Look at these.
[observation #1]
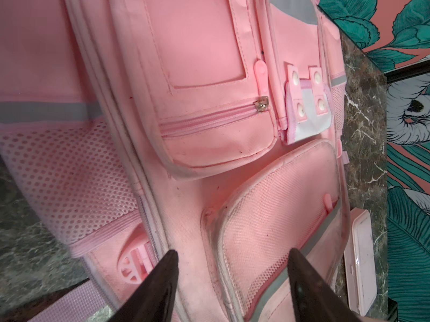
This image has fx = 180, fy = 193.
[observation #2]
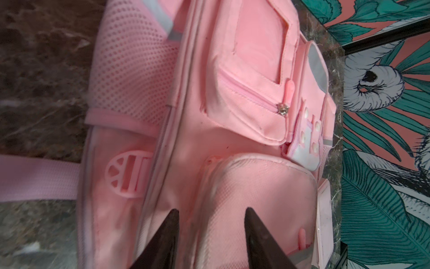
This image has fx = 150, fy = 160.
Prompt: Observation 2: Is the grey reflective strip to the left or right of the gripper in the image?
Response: Right

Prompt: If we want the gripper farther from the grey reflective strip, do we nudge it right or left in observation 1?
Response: Left

